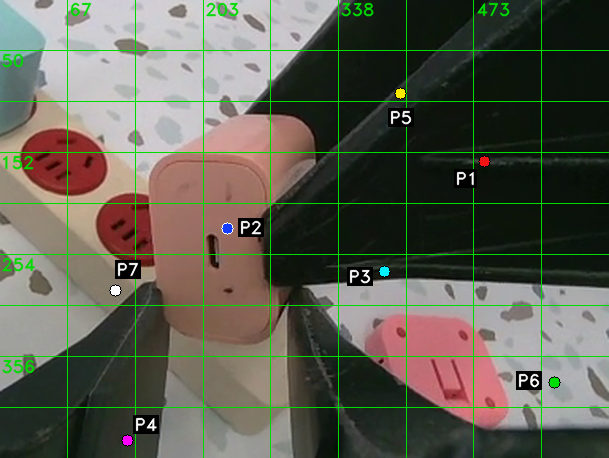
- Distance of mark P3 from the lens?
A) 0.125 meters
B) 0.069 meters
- A
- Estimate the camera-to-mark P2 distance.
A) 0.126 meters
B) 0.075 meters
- A
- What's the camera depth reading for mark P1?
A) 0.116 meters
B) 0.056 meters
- A
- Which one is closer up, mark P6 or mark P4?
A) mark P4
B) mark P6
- A
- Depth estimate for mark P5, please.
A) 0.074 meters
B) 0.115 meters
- B
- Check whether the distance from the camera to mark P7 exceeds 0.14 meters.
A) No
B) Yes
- B
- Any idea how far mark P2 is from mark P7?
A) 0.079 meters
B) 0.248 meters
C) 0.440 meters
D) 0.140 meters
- D
